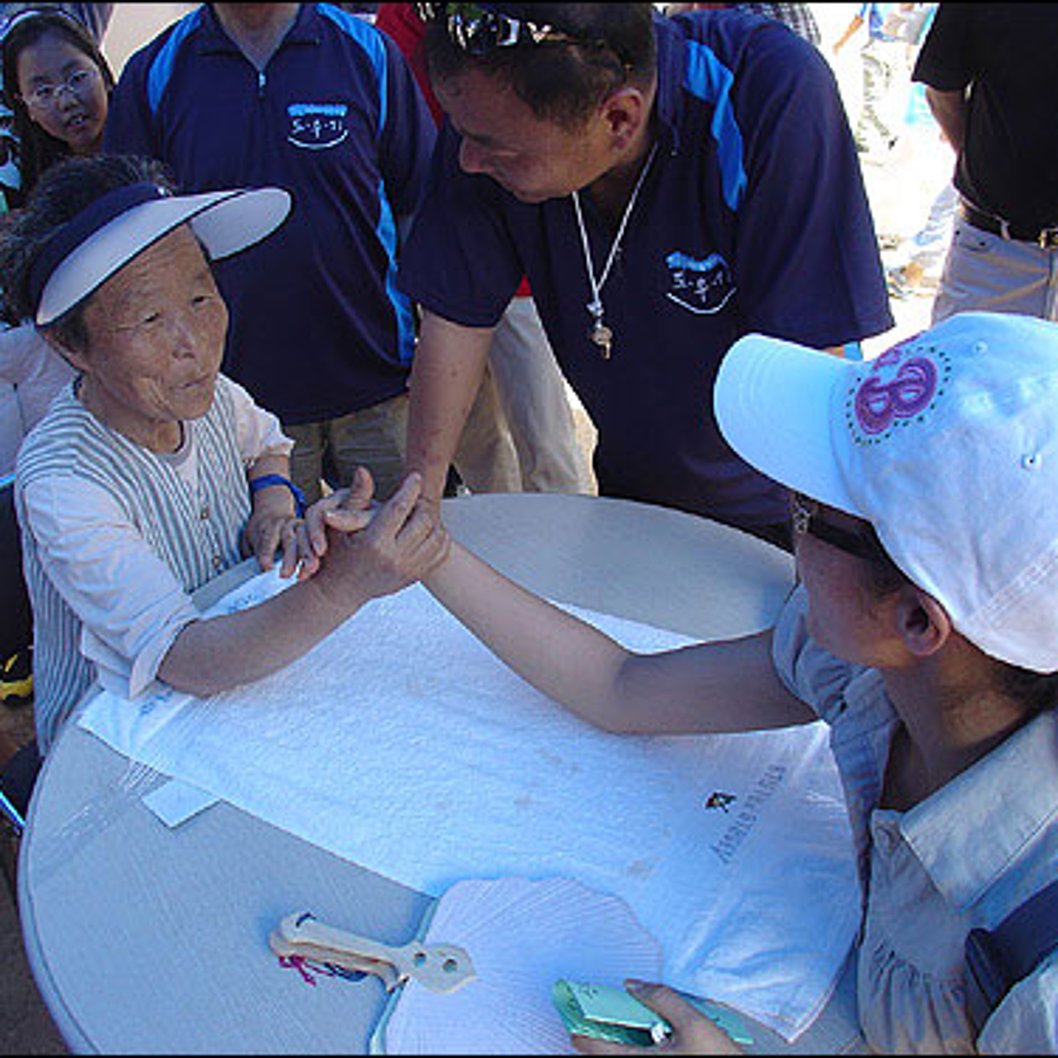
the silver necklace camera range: 1.45 metres
